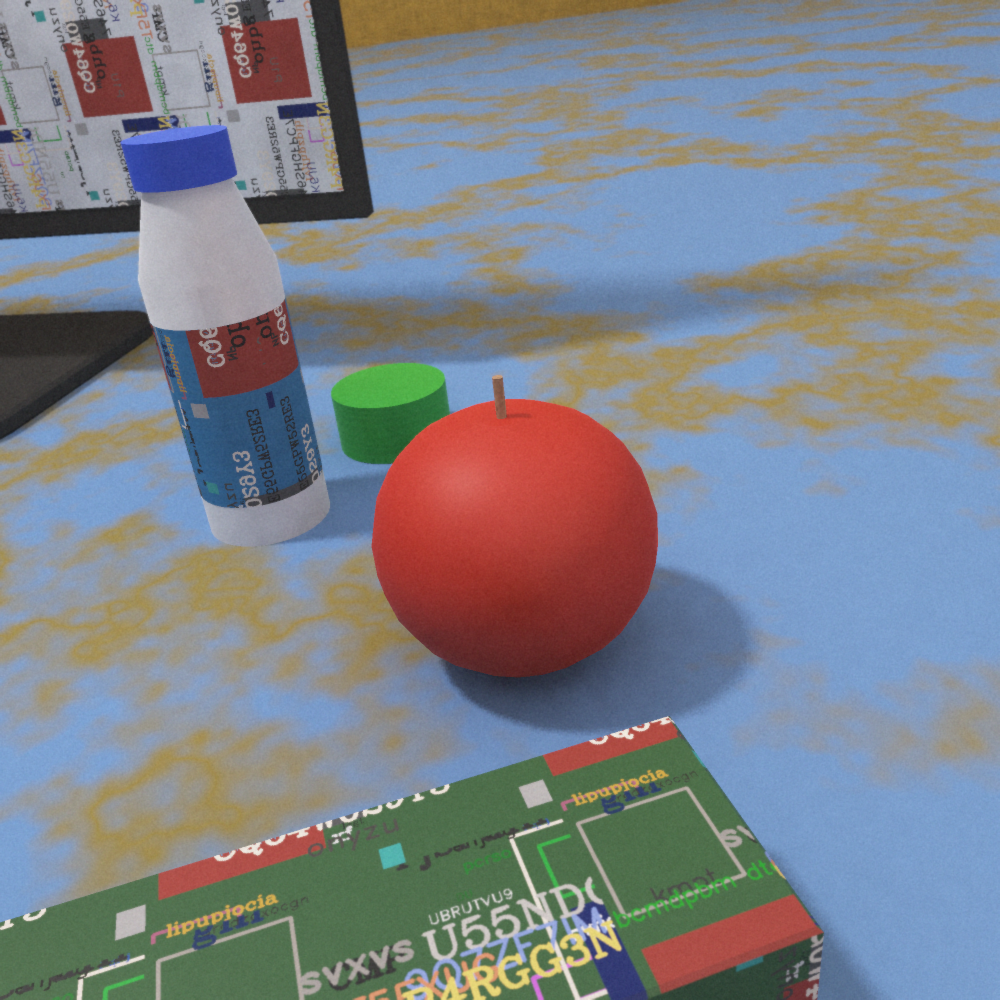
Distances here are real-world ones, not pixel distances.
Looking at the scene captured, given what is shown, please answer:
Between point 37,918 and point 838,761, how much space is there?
160 mm

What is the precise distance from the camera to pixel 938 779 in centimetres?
20.1

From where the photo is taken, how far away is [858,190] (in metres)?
0.661

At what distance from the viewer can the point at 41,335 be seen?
20.52 inches

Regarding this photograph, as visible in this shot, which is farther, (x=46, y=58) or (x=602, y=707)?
(x=46, y=58)

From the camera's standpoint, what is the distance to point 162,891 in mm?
152

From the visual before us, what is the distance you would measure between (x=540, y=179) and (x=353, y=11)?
2389 millimetres

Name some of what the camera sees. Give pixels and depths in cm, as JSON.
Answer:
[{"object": "bottle", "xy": [225, 339], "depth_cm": 28.2}]

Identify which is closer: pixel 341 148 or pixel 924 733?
pixel 924 733

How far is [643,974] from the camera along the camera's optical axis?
0.431ft

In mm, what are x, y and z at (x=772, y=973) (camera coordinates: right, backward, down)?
(39, -136, 68)

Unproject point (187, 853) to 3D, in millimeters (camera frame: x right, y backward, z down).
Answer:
(-68, -205, 77)

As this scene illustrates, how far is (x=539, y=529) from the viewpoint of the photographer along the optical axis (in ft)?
0.676

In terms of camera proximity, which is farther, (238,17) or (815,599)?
(238,17)

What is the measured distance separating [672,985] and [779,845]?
2.73 inches

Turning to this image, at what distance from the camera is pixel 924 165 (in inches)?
27.88

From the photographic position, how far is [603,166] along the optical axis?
0.832 m

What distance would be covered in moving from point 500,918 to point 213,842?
91mm
